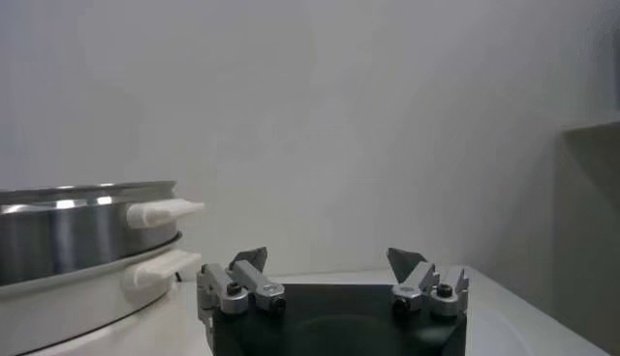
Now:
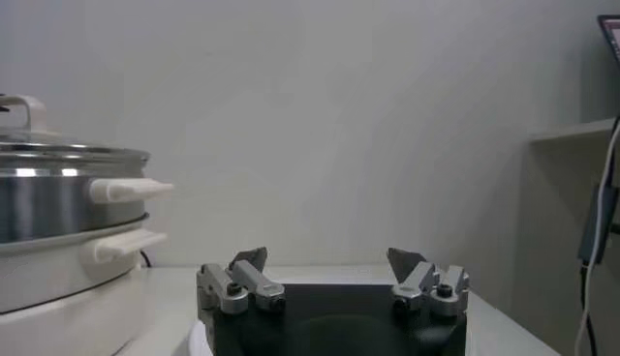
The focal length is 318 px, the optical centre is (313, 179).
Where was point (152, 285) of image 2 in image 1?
[184, 301]
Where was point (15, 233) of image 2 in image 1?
[59, 265]
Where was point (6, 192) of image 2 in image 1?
[47, 226]
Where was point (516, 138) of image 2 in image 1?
[547, 130]
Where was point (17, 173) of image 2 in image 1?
[57, 206]
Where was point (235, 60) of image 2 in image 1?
[252, 70]
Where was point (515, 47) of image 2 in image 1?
[540, 35]
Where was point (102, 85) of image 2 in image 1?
[123, 104]
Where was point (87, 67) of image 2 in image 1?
[109, 87]
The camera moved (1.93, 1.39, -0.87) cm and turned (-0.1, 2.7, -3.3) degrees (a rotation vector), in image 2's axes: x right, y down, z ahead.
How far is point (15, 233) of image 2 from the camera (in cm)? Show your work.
In image 1: (59, 265)
Lens distortion: small
With the camera's turn undone = (59, 265) rotated by (0.1, -2.7, 3.3) degrees = (29, 252)
Parallax in y = 252 − 233 = 19 px
Pixels from centre = 252 − 179 = 73 px
Depth = (focal length × move down − pixels from centre × move ahead) / parallax = (318 × 1.39 − 73 × (-0.87)) / 19 = (442.02 − (-63.51)) / 19 = 505.53 / 19 = 26.6 cm
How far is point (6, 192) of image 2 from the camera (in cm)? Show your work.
In image 1: (47, 226)
Lens distortion: small
With the camera's turn undone = (47, 226) rotated by (0.1, -2.7, 3.3) degrees = (18, 211)
Parallax in y = 211 − 192 = 19 px
Pixels from centre = 211 − 179 = 32 px
Depth = (focal length × move down − pixels from centre × move ahead) / parallax = (318 × 1.39 − 32 × (-0.87)) / 19 = (442.02 − (-27.84)) / 19 = 469.86 / 19 = 24.7 cm
